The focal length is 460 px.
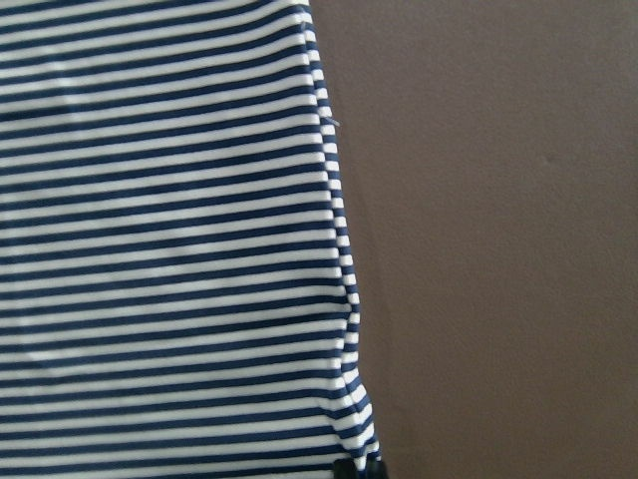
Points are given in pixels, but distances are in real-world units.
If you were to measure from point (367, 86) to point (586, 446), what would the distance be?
144 millimetres

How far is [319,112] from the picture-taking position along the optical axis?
157 mm

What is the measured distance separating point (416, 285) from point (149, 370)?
0.096m

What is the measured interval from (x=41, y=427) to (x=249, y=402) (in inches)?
2.95

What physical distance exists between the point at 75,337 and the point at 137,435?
0.040 meters

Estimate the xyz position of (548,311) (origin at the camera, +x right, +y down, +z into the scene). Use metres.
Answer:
(0.077, 0.025, 0.156)

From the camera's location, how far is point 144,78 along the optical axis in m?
0.160

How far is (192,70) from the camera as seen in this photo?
0.159 meters

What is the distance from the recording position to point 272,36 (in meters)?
0.157

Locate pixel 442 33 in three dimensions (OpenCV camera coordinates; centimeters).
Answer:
(4.2, -7.0, 15.8)

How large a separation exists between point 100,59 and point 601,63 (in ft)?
0.566

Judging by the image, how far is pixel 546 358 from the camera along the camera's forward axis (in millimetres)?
156

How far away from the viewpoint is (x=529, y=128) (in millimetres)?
157

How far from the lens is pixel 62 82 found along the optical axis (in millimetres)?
161

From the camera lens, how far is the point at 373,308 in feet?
0.520

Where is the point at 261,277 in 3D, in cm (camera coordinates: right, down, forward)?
(-2.0, 1.4, 15.7)

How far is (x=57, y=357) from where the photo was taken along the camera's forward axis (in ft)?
0.529

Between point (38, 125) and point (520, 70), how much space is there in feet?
0.553
